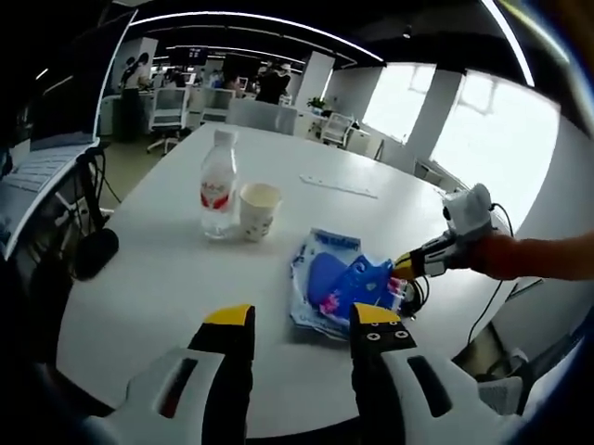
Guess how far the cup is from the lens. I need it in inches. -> 12.3
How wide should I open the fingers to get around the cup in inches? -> 2.1
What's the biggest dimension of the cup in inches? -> 3.6
